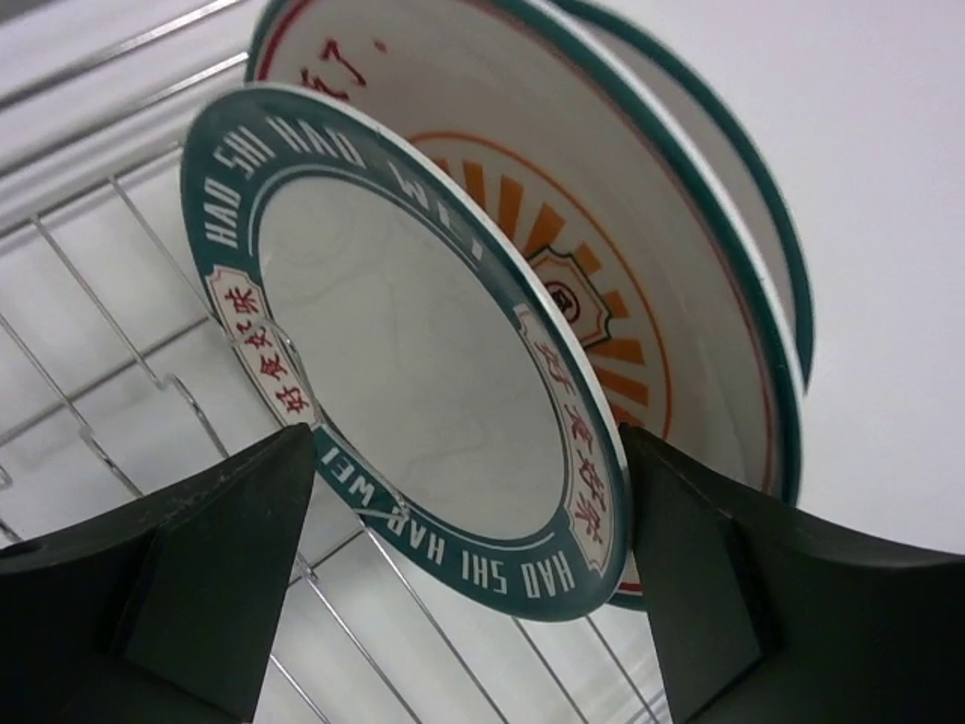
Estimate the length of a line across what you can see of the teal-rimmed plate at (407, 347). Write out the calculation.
True size ≈ 16.4 cm
Edges: (219, 98), (601, 603)
Size in pixels = √((601 − 219)² + (603 − 98)²) = 633 px
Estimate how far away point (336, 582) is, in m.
0.271
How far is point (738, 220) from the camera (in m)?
0.096
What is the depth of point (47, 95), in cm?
23.0
